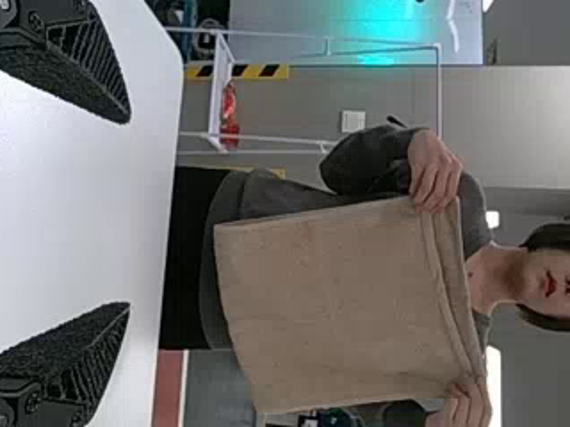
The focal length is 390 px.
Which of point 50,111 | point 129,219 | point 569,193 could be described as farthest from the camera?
point 569,193

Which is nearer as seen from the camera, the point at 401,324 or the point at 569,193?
the point at 401,324

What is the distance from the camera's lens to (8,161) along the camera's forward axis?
12.30 inches

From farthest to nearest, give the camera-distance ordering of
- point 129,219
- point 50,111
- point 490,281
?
point 490,281
point 129,219
point 50,111

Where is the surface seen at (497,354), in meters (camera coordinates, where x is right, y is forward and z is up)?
(2.036, 3.697, -1.357)

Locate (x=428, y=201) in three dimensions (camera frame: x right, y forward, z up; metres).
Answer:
(0.204, 0.552, 0.017)

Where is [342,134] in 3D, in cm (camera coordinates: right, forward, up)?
(31.9, 213.6, 43.9)

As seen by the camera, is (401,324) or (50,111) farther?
(401,324)

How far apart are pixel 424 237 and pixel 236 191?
373 mm

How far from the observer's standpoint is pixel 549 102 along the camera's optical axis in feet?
6.653

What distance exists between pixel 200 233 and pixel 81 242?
1.152 feet

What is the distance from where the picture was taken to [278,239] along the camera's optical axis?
609 millimetres

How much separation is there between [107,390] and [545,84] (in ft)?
7.957

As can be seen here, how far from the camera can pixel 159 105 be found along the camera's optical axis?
57.3 cm

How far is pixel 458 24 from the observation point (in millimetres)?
2316

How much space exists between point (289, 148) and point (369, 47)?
73.6 centimetres

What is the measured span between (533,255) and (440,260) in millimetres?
266

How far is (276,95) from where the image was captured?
221.8 centimetres

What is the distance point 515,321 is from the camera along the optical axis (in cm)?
336.3

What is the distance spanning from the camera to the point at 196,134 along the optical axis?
1828 mm

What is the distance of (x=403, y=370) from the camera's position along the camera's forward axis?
0.624m

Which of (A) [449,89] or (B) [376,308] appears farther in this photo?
(A) [449,89]

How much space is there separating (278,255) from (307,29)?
2.112 m
